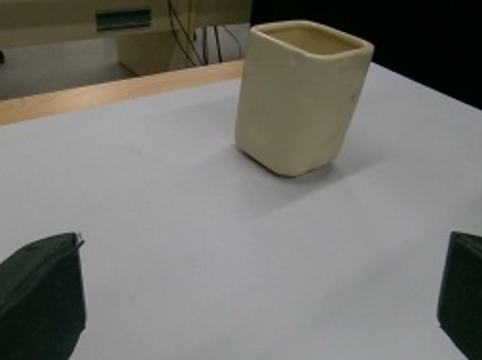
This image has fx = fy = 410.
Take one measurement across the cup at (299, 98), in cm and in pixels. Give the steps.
Real size ~ 9.5 cm
Endpoints: (242, 81), (351, 115)
Apparent size = sqrt((351 - 242)**2 + (115 - 81)**2) = 114 px
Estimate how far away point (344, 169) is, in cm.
38.7
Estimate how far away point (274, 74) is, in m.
0.315
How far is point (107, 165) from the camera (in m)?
0.348
